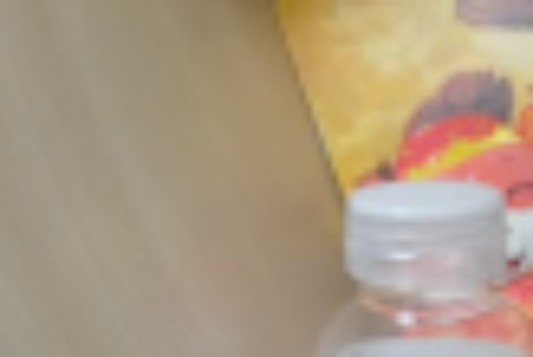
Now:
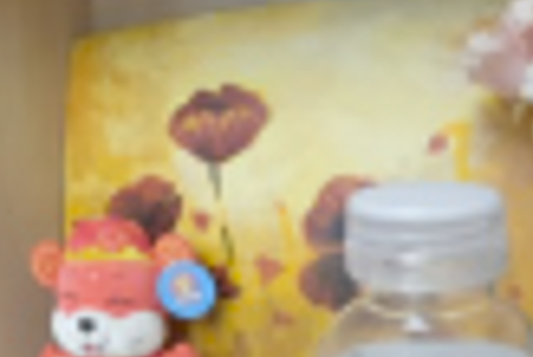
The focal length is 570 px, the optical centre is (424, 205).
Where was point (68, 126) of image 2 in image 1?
[306, 81]
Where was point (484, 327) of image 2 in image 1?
moved
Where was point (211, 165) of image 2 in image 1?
[532, 28]
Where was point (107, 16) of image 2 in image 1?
out of view
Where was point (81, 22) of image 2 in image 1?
out of view
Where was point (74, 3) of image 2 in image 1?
out of view
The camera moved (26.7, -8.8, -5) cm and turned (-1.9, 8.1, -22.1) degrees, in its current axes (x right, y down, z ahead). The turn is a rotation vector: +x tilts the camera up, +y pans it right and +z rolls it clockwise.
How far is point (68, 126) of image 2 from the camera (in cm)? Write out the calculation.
Same point in image 1: (306, 81)
Lens distortion: too large to triangulate
Depth ~ 52.7 cm
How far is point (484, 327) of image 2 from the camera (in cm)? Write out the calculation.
Same point in image 1: it moved, so can't triangulate
Depth ~ 11.4 cm
